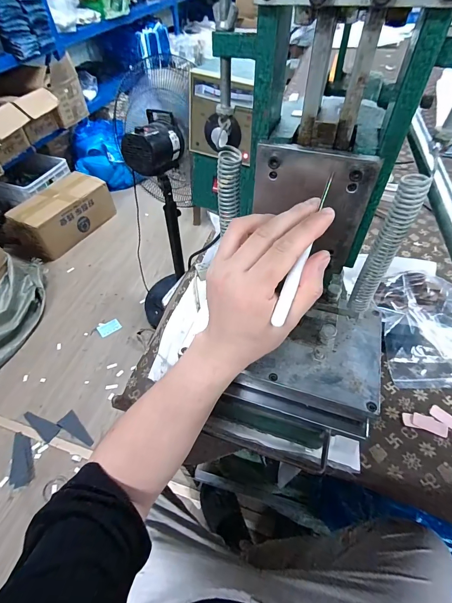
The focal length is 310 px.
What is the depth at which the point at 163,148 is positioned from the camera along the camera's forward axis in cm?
101.7

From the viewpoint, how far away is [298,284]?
0.248 metres

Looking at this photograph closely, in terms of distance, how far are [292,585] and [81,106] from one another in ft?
8.475

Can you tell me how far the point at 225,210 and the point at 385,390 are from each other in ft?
1.390

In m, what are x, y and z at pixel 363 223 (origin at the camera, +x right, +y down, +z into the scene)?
(0.126, -0.072, 0.283)

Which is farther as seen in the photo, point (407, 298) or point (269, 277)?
point (407, 298)

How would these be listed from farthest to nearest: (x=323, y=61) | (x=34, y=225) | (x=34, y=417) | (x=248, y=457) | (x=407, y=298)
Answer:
(x=34, y=225)
(x=34, y=417)
(x=248, y=457)
(x=407, y=298)
(x=323, y=61)

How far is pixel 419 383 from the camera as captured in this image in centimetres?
54.5

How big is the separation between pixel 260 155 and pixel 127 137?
0.856m

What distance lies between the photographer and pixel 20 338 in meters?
1.485

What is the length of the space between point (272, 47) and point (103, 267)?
1.673 m

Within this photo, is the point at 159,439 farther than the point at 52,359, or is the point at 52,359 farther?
the point at 52,359

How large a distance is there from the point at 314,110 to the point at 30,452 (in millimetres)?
1436

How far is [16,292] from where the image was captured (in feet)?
5.006

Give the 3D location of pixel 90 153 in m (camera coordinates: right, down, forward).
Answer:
(-0.908, -0.991, 2.077)

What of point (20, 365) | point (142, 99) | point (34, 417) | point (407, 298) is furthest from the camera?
point (20, 365)

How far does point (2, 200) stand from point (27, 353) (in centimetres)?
99.0

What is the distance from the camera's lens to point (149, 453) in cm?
31.7

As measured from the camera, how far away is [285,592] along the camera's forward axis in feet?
1.633

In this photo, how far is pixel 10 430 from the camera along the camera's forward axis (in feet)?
4.046

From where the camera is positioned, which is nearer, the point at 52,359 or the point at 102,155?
the point at 52,359

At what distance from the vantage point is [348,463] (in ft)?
1.511

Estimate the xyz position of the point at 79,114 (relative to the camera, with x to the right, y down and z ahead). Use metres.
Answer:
(-0.985, -1.258, 2.082)
